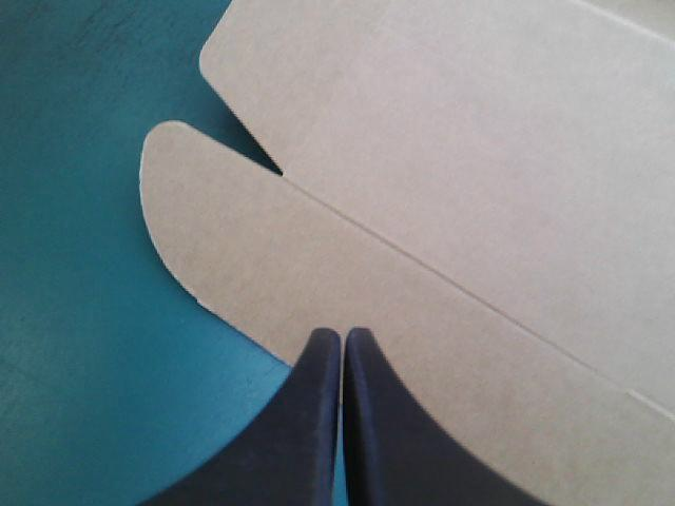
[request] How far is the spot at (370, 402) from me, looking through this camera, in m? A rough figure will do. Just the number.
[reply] 0.09
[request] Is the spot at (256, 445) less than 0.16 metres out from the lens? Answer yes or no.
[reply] Yes
